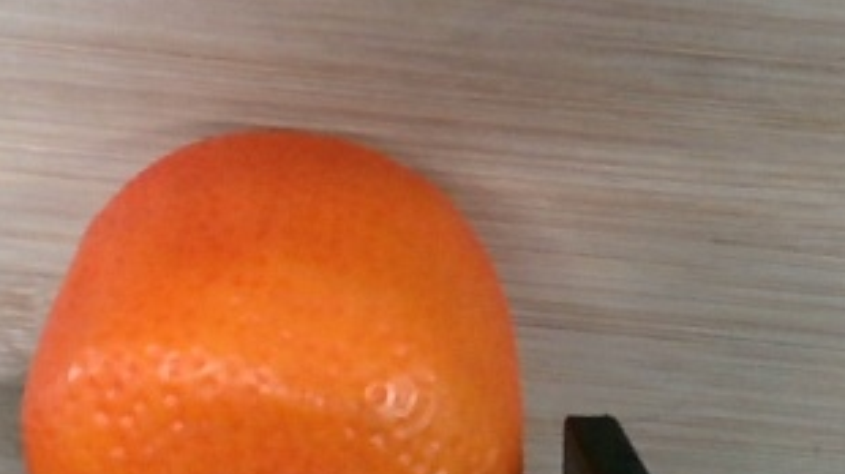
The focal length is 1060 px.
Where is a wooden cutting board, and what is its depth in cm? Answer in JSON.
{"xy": [786, 50], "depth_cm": 15.3}
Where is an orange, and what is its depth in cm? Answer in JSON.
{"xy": [271, 420], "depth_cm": 11.7}
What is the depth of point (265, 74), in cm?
15.9
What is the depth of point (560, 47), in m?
0.155
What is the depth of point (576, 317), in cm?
17.0
